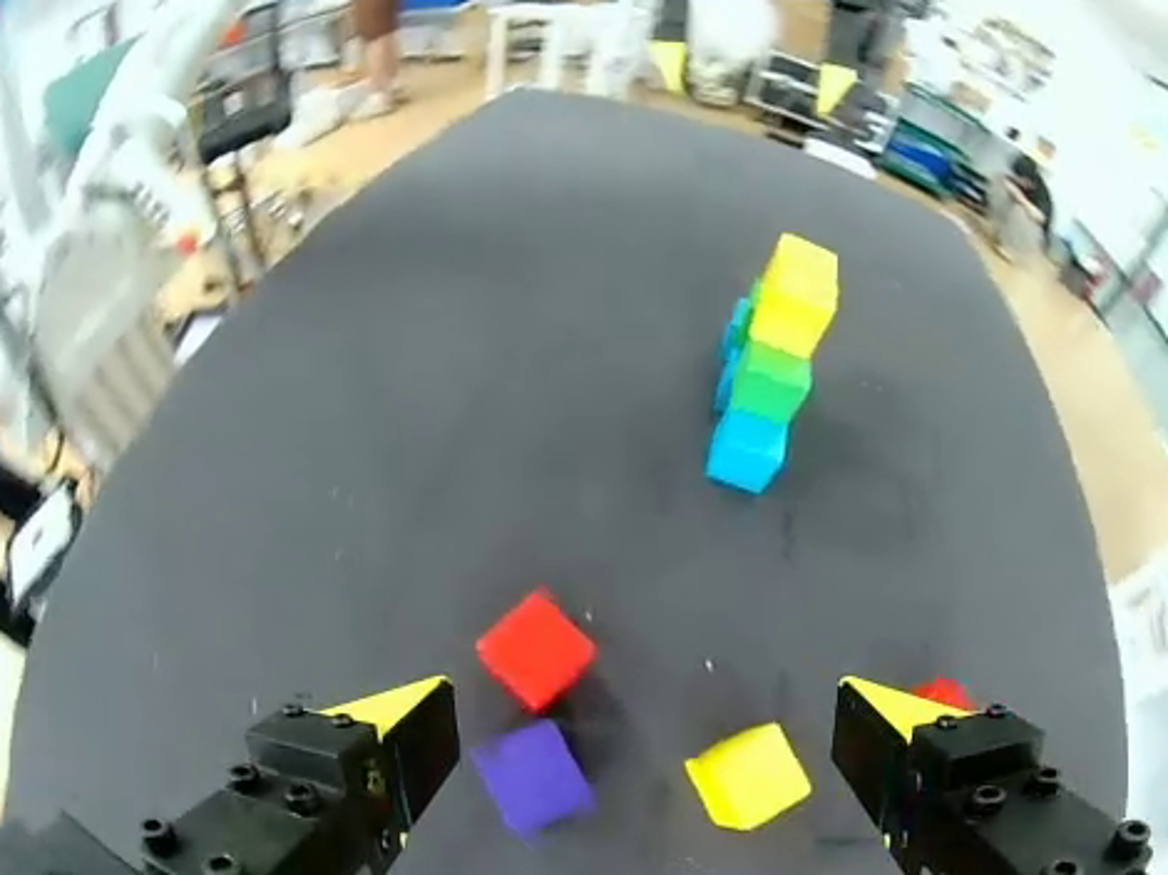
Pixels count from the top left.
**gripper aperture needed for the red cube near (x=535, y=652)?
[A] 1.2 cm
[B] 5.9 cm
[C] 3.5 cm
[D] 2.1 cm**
C

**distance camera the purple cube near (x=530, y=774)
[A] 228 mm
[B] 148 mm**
B

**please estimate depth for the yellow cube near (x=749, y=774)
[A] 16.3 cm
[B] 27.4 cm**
A

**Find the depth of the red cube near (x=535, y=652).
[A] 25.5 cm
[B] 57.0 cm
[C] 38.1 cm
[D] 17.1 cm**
D

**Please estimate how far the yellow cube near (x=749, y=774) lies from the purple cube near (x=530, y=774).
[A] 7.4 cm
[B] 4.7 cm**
A

